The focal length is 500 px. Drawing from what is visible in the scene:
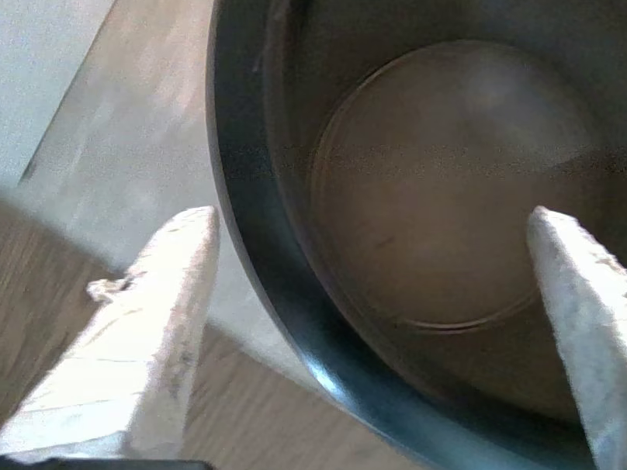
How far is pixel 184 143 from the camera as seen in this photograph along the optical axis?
46.1cm

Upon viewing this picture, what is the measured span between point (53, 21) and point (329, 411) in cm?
39.7

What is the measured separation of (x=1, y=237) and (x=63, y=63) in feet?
0.57

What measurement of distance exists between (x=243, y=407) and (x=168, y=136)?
0.26 meters

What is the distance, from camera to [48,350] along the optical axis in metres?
0.47

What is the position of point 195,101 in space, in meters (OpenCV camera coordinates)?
(-0.107, -0.120, 0.461)

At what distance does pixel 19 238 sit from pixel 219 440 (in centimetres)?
26.4

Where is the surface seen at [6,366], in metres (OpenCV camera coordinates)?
(-0.290, 0.125, 0.478)

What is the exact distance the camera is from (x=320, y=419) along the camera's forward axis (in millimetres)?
445

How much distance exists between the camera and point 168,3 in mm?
465

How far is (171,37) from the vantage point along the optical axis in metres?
0.46

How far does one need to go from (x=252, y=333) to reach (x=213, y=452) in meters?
0.12

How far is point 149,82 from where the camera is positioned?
0.47 meters

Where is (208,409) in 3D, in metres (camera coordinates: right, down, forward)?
(-0.096, 0.159, 0.456)

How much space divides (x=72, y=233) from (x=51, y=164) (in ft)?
0.22

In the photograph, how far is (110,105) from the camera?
46.8cm

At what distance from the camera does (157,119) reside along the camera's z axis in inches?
18.26

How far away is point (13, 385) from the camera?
1.564 feet
